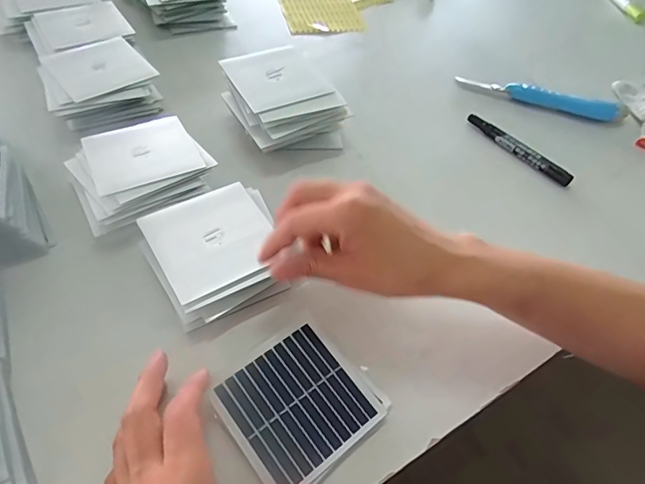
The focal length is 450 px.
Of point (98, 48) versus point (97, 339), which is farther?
point (98, 48)

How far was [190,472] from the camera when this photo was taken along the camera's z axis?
0.233m

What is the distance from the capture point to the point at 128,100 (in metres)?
0.473

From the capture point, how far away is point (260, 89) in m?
0.447

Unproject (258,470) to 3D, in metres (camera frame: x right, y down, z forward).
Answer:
(-0.039, 0.139, 0.275)

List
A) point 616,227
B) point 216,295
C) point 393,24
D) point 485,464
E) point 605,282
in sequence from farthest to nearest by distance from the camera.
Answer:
point 485,464 > point 393,24 > point 616,227 > point 216,295 > point 605,282

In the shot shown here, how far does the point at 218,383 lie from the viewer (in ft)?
0.975

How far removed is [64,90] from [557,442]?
1.112 metres

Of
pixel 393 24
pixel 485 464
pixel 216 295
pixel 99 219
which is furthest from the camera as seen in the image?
pixel 485 464

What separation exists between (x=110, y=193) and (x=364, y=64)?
41.5 cm

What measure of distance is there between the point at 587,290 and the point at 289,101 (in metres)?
0.307

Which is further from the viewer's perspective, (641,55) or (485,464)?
(485,464)

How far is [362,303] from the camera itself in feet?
1.129

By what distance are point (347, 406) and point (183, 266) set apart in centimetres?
15.3

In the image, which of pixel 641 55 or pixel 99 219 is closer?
pixel 99 219

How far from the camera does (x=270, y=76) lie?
46.2 centimetres

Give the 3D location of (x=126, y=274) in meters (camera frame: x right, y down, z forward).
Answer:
(-0.161, 0.026, 0.372)

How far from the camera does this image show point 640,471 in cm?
96.6

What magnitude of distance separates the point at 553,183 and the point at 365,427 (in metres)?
0.336

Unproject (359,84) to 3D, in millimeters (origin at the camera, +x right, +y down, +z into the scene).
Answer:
(50, -215, 614)

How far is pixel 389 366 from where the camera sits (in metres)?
0.328

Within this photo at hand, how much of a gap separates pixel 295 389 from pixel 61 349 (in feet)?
0.563

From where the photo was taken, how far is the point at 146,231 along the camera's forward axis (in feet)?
1.148
